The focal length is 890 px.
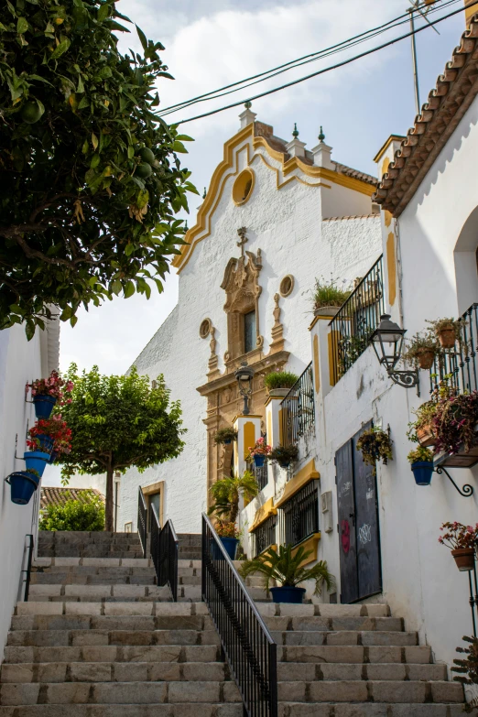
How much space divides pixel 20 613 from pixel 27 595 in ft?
3.28

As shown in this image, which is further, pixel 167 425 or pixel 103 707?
pixel 167 425

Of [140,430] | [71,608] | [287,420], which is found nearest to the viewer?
[71,608]

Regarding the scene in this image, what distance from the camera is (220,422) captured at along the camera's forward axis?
1006 inches

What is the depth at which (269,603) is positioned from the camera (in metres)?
9.52

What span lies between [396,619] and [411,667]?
1.17 m

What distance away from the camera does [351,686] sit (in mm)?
7512

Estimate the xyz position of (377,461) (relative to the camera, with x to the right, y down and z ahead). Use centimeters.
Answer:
(159, 119, 1025)

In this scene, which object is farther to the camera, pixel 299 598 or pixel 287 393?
pixel 287 393

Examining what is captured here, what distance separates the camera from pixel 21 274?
5.01 metres

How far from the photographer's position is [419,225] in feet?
31.1

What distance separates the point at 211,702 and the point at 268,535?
8814 millimetres

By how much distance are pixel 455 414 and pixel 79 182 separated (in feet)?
13.1

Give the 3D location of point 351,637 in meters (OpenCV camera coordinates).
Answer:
(1.08, 2.68, 8.59)

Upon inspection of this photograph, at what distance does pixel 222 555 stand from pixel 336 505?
11.7 ft

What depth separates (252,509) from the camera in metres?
17.3

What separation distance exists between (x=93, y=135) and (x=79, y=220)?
56 centimetres

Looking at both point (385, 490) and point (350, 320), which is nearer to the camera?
point (385, 490)

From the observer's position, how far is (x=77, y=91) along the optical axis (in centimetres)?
393

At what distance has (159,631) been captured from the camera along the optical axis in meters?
8.38

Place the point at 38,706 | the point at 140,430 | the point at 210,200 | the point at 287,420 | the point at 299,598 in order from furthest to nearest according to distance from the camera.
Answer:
the point at 210,200 > the point at 140,430 > the point at 287,420 > the point at 299,598 > the point at 38,706

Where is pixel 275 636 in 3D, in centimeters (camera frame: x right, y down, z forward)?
(34, 264, 846)

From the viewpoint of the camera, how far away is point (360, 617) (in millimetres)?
9219
